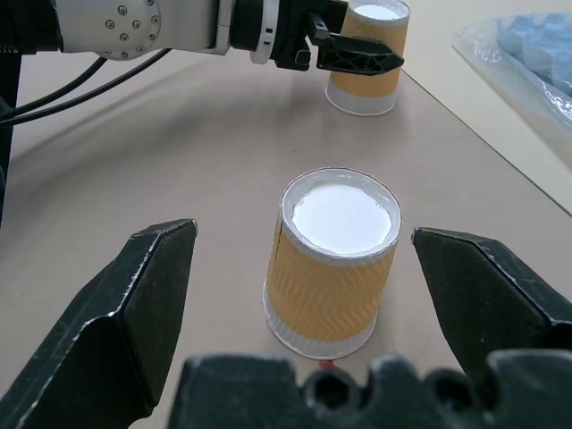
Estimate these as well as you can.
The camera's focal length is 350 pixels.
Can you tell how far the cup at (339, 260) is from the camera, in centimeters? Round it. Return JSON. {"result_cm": 15}
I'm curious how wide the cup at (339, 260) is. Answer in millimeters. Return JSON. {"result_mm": 58}
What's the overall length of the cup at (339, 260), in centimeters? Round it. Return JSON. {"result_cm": 10}
